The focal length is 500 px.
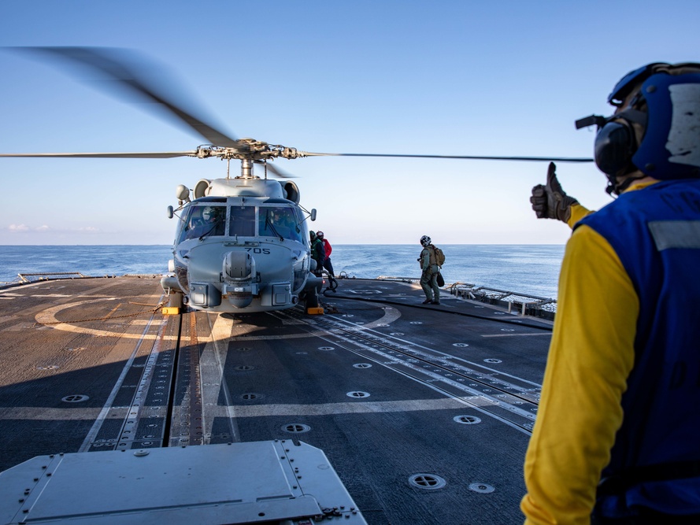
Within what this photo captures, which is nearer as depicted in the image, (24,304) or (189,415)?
(189,415)

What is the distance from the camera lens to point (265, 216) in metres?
10.1

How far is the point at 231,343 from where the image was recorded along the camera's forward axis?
861 cm

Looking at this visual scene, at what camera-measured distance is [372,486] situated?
3526 millimetres

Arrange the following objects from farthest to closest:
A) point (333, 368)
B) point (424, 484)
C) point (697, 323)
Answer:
1. point (333, 368)
2. point (424, 484)
3. point (697, 323)

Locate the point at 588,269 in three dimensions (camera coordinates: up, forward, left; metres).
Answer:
(-0.02, 1.34, -0.64)

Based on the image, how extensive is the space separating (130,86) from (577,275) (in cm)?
369

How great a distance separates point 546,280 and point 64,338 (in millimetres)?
42203

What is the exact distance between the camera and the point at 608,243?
4.40 feet

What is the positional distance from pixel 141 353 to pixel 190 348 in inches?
30.7

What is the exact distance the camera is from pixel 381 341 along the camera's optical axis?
28.9 feet

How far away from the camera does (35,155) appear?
722 cm

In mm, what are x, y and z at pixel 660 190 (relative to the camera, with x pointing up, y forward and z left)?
(215, 1479, -920)

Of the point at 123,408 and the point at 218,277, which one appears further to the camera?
the point at 218,277

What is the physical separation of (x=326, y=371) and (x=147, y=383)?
2.28 meters

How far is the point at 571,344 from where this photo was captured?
135 centimetres

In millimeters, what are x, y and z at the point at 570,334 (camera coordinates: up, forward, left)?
(-195, 1354, -599)

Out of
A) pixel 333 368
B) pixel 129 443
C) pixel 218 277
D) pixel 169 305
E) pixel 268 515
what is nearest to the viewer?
pixel 268 515

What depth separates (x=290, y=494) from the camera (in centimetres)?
221

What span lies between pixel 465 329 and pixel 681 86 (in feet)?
29.3

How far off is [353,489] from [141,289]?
1593 cm

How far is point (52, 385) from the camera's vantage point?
5971 mm

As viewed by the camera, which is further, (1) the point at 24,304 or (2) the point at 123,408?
(1) the point at 24,304
